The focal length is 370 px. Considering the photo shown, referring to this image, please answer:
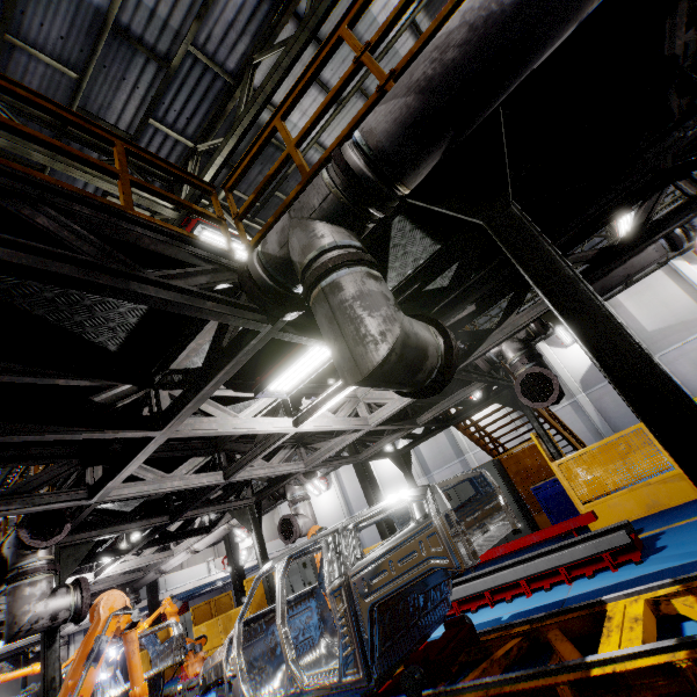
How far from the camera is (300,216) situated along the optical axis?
2414mm

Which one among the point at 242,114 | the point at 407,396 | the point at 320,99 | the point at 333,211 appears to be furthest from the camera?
the point at 320,99

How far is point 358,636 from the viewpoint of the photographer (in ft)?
11.8

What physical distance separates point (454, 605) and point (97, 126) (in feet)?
26.7

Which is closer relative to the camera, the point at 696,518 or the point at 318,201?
the point at 318,201

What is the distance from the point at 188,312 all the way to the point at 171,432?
2.10 metres

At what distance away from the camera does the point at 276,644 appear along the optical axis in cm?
534

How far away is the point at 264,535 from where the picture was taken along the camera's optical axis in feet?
123

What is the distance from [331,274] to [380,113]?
37.4 inches

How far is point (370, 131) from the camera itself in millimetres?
2121

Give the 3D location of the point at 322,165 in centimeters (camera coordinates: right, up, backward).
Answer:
(-23, 164, -330)

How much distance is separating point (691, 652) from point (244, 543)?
43.3m

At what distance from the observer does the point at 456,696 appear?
318 centimetres

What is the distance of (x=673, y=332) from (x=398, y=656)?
77.3 ft

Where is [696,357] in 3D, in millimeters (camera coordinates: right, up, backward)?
(18018, -477, -18977)

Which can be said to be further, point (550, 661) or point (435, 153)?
point (550, 661)

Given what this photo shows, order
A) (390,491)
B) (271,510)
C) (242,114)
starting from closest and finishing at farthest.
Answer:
(242,114) < (390,491) < (271,510)

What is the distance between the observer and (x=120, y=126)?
659 centimetres

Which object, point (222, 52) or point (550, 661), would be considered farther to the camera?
point (222, 52)

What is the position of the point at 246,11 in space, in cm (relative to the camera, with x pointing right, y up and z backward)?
(-164, 542, -589)

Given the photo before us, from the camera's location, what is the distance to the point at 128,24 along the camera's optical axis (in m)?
5.54

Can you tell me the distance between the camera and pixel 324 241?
2286mm

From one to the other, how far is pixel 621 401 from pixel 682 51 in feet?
72.9
